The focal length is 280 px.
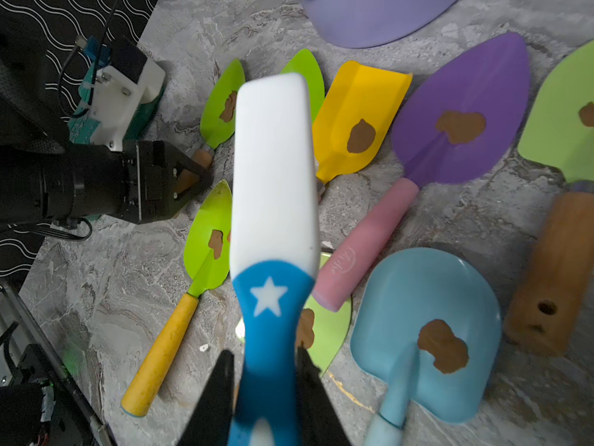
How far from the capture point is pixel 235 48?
363 millimetres

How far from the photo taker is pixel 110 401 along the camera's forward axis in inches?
11.12

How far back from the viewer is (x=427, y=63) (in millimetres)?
242

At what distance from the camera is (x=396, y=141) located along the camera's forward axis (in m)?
0.223

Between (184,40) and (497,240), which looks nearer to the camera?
(497,240)

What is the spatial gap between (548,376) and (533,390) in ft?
0.034

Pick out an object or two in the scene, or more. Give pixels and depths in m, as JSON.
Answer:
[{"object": "brush", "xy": [272, 174], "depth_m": 0.093}]

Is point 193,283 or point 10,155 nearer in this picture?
point 10,155

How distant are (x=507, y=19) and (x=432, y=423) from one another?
27.1 cm

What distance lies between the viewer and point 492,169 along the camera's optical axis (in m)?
0.202

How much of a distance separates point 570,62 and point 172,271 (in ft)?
1.192

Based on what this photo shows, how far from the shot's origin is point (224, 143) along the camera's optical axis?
1.048 ft

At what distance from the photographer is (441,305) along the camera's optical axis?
7.30 inches

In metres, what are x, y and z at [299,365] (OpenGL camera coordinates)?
(0.000, -0.038, -0.083)

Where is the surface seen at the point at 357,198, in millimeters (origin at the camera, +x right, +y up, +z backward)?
(48, 20, -234)

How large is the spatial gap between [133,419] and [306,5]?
15.78 inches

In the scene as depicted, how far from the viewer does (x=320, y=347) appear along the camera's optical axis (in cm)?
21.3

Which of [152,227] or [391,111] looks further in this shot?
[152,227]
